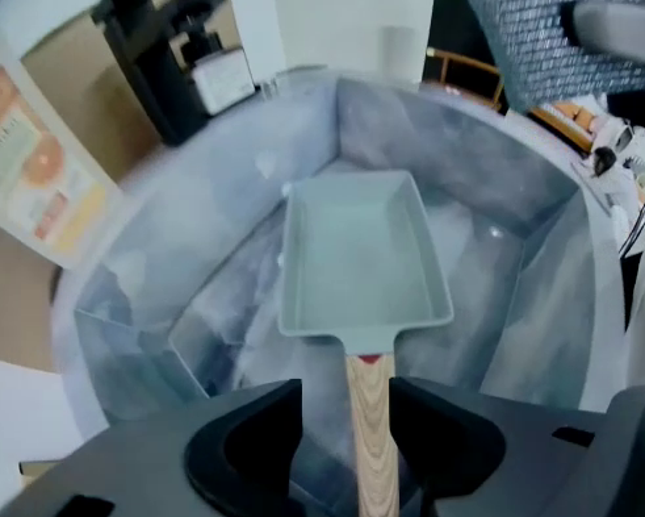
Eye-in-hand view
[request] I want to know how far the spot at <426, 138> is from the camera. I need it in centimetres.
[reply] Depth: 22.4 centimetres.
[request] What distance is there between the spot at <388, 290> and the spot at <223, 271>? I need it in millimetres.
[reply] Roughly 215 millimetres.
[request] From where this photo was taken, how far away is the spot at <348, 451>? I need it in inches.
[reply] I'd say 5.3 inches.
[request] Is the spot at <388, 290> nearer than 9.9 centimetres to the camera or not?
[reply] No
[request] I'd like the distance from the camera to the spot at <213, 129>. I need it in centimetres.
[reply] Approximately 18.5 centimetres.
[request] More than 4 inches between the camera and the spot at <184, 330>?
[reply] Yes
